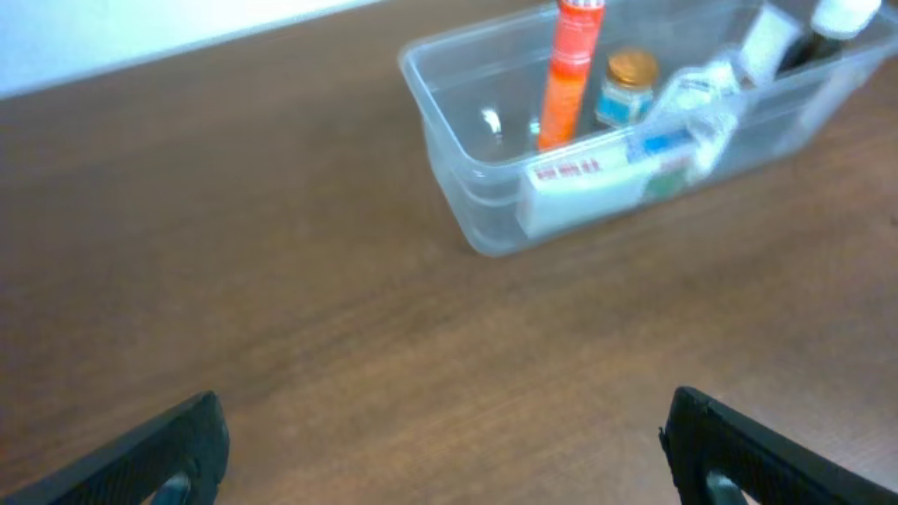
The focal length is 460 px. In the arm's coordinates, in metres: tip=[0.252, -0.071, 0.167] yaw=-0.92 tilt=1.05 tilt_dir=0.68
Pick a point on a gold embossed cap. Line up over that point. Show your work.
Gold embossed cap: at (632, 62)
Spot straight below the gripper: (466, 504)
Offset right in the image ≈ 0.140 m
Offset up in the image ≈ 0.308 m
Image right, in the arm's axes = (cos(yaw), sin(yaw)) = (cos(-0.92), sin(-0.92)) = (0.606, -0.796)
Image up, in the arm's axes = (-sin(yaw), cos(yaw)) = (0.796, 0.606)
Move = offset right × image right + offset up × image up = 0.140 × (0.606, -0.796) + 0.308 × (0.796, 0.606) = (0.330, 0.075) m
New position = tip + move = (0.252, -0.071) + (0.330, 0.075) = (0.582, 0.004) m
Length of the move = √(0.330² + 0.075²) = 0.338 m
Lined up already (within 0.02 m)? 0.338 ≥ 0.02, so no
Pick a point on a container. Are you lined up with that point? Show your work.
Container: at (474, 69)
Spot straight below the gripper: (466, 504)
Offset right in the image ≈ 0.013 m
Offset up in the image ≈ 0.273 m
Image right, in the arm's axes = (cos(yaw), sin(yaw)) = (cos(-0.92), sin(-0.92)) = (0.606, -0.796)
Image up, in the arm's axes = (-sin(yaw), cos(yaw)) = (0.796, 0.606)
Move = offset right × image right + offset up × image up = 0.013 × (0.606, -0.796) + 0.273 × (0.796, 0.606) = (0.225, 0.155) m
New position = tip + move = (0.252, -0.071) + (0.225, 0.155) = (0.477, 0.084) m
Length of the move = √(0.225² + 0.155²) = 0.273 m
Lined up (within 0.02 m)? 0.273 ≥ 0.02, so no
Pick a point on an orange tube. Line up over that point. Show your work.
Orange tube: at (559, 125)
Spot straight below the gripper: (466, 504)
Offset right in the image ≈ 0.078 m
Offset up in the image ≈ 0.254 m
Image right, in the arm's axes = (cos(yaw), sin(yaw)) = (cos(-0.92), sin(-0.92)) = (0.606, -0.796)
Image up, in the arm's axes = (-sin(yaw), cos(yaw)) = (0.796, 0.606)
Move = offset right × image right + offset up × image up = 0.078 × (0.606, -0.796) + 0.254 × (0.796, 0.606) = (0.249, 0.092) m
New position = tip + move = (0.252, -0.071) + (0.249, 0.092) = (0.501, 0.021) m
Length of the move = √(0.249² + 0.092²) = 0.265 m
Lined up already (within 0.02 m)? 0.265 ≥ 0.02, so no
